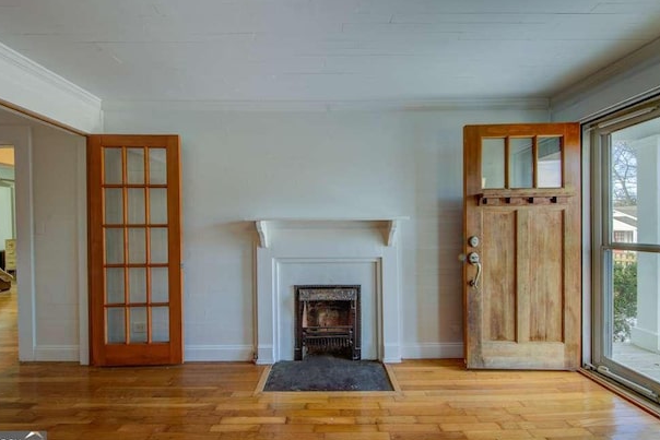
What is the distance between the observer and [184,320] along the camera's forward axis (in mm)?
2887

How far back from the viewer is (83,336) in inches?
111

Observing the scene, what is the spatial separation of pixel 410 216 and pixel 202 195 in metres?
1.89

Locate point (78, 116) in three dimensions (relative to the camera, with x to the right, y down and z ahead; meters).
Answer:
(-2.07, -0.85, 2.62)

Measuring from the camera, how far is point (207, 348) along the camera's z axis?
9.49 ft

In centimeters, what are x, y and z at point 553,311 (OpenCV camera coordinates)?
(184, 76, 266)

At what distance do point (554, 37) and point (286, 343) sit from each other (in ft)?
9.73

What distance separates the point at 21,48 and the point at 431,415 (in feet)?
11.3

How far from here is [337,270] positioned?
2931 millimetres

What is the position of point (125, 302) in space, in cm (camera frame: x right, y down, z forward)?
(-181, 73, 282)

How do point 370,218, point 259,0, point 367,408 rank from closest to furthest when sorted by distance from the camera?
point 259,0
point 367,408
point 370,218

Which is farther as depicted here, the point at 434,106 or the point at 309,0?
the point at 434,106

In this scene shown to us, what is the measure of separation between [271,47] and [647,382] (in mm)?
3437

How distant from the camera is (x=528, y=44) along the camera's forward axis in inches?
78.5

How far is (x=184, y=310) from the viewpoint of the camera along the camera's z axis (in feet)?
9.47

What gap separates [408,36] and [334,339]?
2.41 meters

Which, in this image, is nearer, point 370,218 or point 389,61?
point 389,61

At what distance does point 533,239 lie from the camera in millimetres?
2674

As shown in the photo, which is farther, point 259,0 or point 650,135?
point 650,135

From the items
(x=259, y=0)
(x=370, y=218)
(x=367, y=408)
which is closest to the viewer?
(x=259, y=0)

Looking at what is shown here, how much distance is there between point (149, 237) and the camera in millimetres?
2845

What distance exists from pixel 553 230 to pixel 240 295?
272 centimetres

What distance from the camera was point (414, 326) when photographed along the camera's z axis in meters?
2.94
